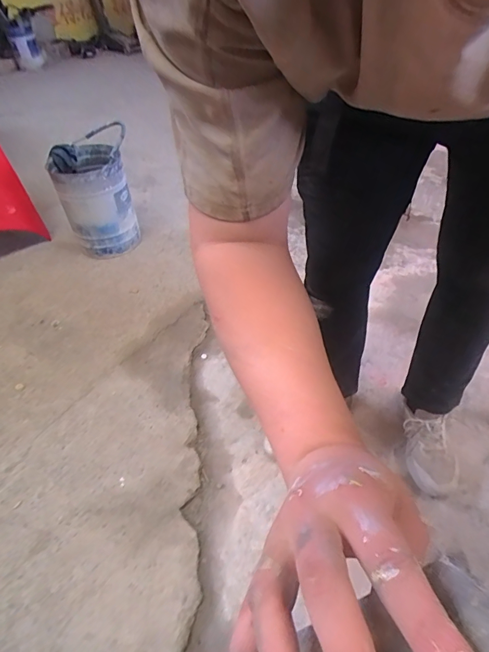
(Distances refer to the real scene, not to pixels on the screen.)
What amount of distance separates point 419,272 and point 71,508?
55.40 inches

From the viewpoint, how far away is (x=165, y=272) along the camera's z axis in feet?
5.010

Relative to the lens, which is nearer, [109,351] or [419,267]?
[109,351]

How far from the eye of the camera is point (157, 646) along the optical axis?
0.724 metres

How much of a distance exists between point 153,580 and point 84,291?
3.316 ft

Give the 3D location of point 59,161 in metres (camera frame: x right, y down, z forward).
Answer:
(-0.717, -0.638, 1.482)

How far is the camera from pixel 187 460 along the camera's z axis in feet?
3.225

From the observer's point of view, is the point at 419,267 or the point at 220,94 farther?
the point at 419,267

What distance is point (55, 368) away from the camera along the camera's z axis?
118.9 cm

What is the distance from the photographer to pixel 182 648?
2.384 ft

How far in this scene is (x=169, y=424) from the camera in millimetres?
1054

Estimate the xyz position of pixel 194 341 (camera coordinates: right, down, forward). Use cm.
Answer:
(-16.6, 5.3, 126.6)

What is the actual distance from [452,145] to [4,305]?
143.5 centimetres

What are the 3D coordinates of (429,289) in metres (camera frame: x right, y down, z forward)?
(0.710, -0.141, 1.468)

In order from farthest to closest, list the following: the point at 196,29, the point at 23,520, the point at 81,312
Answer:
the point at 81,312
the point at 23,520
the point at 196,29

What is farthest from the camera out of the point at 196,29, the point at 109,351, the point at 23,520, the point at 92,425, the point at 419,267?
the point at 419,267

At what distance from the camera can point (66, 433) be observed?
1.034 m

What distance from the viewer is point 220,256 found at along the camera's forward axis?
35.5cm

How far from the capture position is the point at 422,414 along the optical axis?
3.072 feet

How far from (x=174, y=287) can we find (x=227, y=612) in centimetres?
102.2

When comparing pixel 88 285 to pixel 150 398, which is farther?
pixel 88 285

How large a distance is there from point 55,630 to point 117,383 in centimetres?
58.6

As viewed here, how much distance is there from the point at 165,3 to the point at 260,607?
324mm
